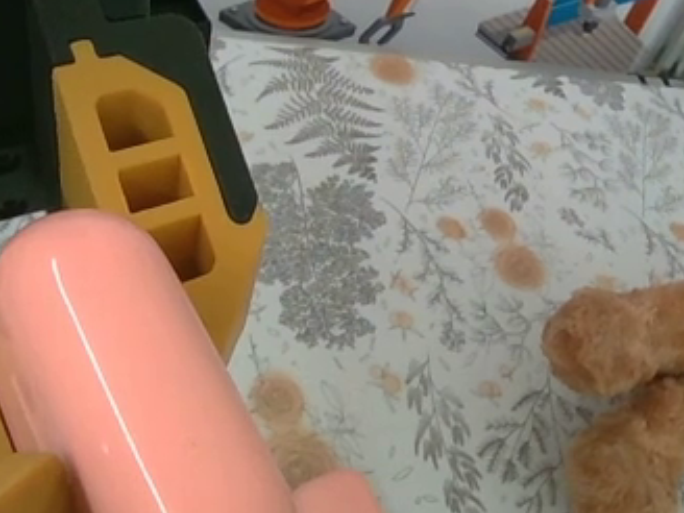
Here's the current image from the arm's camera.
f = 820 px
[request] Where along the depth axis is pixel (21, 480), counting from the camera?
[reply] 9.0 cm
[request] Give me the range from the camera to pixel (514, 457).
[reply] 47.9 cm
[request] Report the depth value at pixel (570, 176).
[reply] 65.3 cm
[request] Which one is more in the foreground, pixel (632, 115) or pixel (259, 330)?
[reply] Pixel (259, 330)
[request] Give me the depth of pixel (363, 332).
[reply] 51.3 cm
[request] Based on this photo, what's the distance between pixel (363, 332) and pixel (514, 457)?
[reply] 11.6 cm
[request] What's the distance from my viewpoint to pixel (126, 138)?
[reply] 14.7 cm
